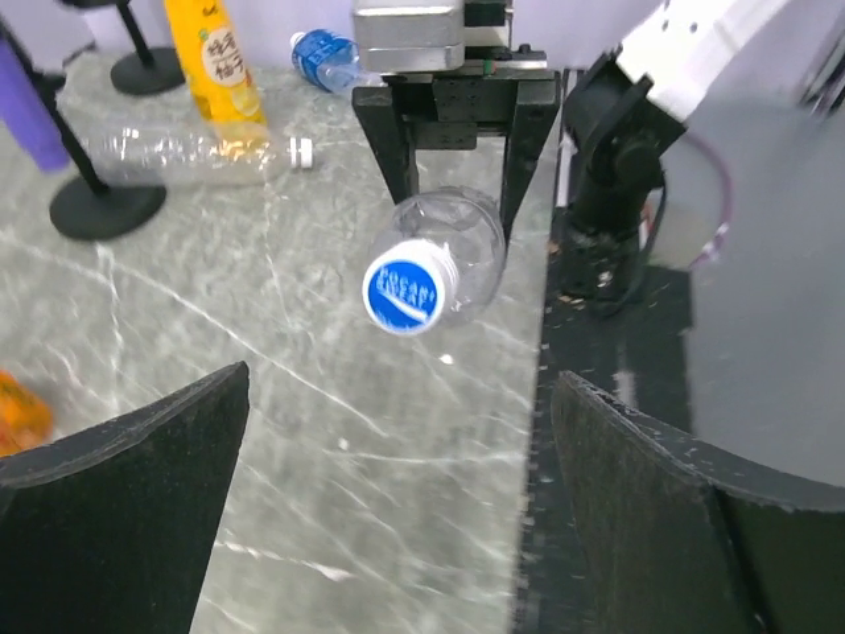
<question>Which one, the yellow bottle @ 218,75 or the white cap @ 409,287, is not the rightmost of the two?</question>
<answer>the yellow bottle</answer>
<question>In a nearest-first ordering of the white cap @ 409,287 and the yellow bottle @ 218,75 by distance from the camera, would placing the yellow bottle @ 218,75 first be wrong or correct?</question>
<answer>wrong</answer>
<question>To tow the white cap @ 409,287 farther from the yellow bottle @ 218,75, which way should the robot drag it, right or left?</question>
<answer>right</answer>
